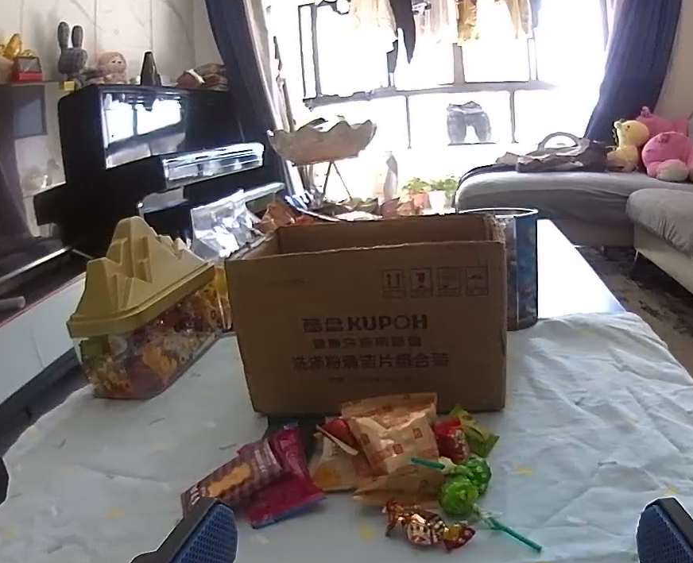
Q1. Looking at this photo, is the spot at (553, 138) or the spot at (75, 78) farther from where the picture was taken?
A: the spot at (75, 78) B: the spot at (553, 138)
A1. B

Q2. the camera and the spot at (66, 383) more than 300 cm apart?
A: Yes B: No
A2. B

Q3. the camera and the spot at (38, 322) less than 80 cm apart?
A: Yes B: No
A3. B

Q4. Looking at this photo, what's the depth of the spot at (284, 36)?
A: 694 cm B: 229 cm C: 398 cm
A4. C

